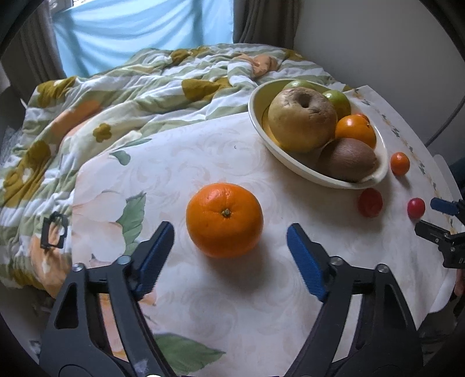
Q: Suppose the frame were flipped horizontally; would the orange at (223, 215) then be rightward of the kiwi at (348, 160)?
A: yes
Q: For the kiwi to have a smaller x coordinate than the orange at (223, 215), which way must the x-axis increase across the image: right or left?
A: left
